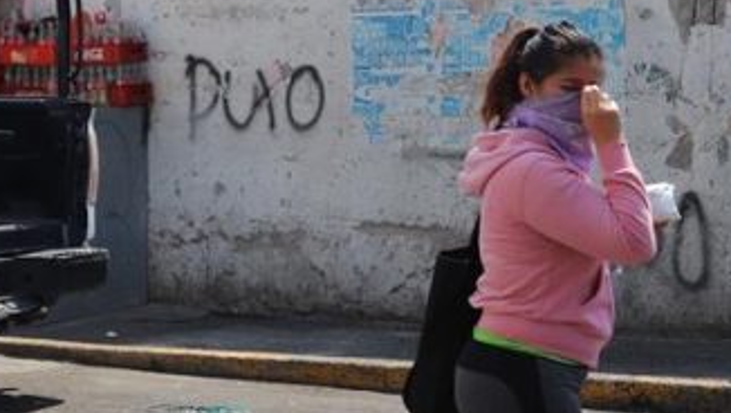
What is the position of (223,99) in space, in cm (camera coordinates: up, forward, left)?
(66, 1238, 88)

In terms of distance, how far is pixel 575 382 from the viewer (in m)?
4.57

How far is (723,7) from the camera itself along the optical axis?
36.2ft

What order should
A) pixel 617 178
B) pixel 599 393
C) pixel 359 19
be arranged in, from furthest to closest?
pixel 359 19, pixel 599 393, pixel 617 178

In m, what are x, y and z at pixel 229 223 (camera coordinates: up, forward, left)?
(-0.10, 12.40, 0.84)

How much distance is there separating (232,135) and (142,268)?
1048 millimetres

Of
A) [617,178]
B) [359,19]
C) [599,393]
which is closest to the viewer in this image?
[617,178]

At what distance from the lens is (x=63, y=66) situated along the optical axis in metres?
9.68

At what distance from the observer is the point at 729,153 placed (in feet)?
36.4

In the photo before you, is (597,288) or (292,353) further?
(292,353)

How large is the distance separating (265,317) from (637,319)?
7.82ft

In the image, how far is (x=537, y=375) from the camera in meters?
4.50

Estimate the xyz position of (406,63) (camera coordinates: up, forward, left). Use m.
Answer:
(0.85, 11.82, -0.25)

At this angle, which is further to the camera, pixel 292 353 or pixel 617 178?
pixel 292 353

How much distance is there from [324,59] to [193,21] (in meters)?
0.92

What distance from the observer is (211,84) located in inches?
489

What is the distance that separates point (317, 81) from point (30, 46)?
1867mm

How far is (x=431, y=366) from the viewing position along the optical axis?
188 inches

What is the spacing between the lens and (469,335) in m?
4.70

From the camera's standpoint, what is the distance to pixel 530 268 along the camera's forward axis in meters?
4.52

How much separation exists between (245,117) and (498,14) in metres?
1.81

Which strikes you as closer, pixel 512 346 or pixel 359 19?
pixel 512 346

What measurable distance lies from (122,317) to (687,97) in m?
3.71
